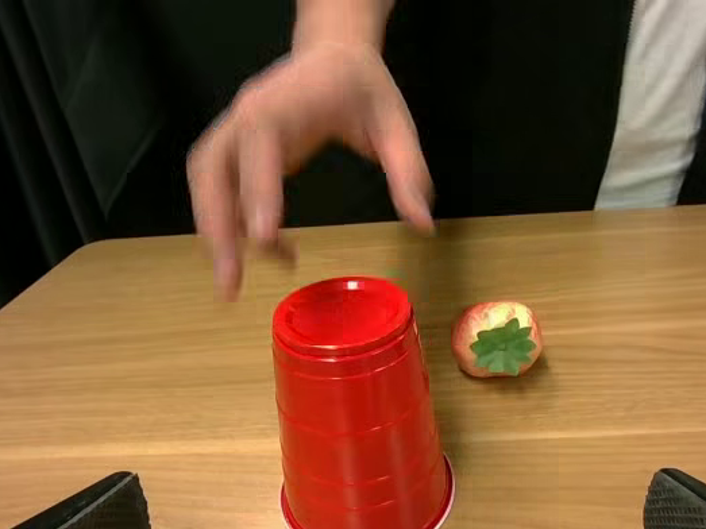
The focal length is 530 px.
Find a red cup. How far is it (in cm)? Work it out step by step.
Location: (369, 489)
Edge pixels: (279, 424), (432, 416)
Size in the image = √((432 - 279)² + (424 - 416)²) = 153 px
Real size ≈ 6.9 cm
Depth = focal length × real size / size in the image = 530 × 6.9 / 153 = 23.9 cm
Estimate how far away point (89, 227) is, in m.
0.701
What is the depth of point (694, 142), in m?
0.595
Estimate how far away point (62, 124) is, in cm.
64.6
